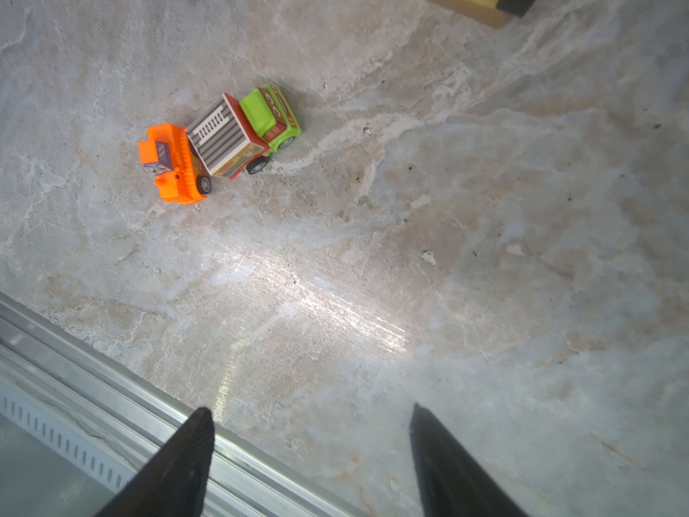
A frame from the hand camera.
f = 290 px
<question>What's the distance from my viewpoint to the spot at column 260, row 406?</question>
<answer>around 21.4 cm</answer>
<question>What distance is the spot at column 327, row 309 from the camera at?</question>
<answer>around 18.9 cm</answer>
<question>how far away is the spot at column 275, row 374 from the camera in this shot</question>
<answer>around 20.6 cm</answer>
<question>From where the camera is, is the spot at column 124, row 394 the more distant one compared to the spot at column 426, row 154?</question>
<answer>yes</answer>
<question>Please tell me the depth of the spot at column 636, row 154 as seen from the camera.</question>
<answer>around 14.8 cm</answer>
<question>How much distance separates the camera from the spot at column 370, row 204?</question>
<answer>around 17.1 cm</answer>
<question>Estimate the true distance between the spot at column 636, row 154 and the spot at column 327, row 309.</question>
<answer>around 16.8 cm</answer>
